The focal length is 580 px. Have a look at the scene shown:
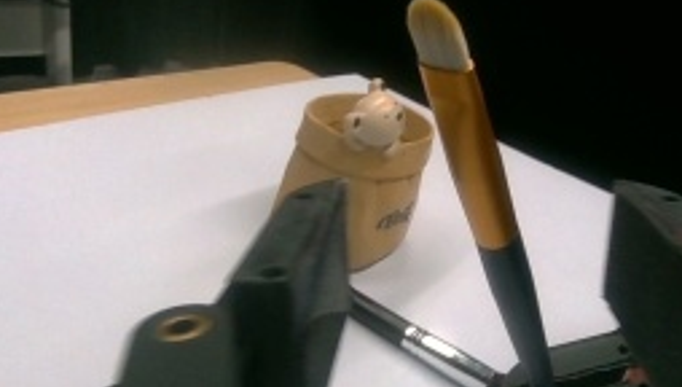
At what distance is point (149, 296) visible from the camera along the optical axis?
28.5 centimetres

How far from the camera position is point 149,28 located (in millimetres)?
1857

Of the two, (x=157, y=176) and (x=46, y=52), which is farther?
(x=46, y=52)

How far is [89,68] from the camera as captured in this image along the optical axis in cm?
181.5

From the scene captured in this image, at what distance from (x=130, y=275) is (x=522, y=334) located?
0.225 metres

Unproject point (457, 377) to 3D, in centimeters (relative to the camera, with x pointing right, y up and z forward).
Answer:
(5.4, -8.5, 26.4)

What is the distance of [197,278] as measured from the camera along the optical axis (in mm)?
303

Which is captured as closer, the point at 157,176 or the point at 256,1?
the point at 157,176

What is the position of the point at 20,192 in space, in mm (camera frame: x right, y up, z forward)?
(-170, 1, 339)

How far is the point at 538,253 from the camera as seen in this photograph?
381mm

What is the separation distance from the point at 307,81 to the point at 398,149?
315 millimetres

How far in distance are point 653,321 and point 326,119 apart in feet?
0.888

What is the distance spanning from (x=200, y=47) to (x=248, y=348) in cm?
200.2

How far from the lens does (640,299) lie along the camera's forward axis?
3.33 inches

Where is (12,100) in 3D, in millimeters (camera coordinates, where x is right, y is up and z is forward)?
(-242, 69, 474)

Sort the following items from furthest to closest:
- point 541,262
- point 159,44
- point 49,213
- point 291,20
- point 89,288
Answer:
point 159,44 → point 291,20 → point 541,262 → point 49,213 → point 89,288

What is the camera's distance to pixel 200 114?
1.563ft

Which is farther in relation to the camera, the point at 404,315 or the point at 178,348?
the point at 404,315

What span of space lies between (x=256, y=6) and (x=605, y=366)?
133.7 centimetres

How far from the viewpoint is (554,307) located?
332 millimetres

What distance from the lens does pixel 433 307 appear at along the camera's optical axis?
1.028ft

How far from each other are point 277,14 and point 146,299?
3.717 ft

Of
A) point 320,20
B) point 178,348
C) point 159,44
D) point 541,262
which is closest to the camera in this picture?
point 178,348
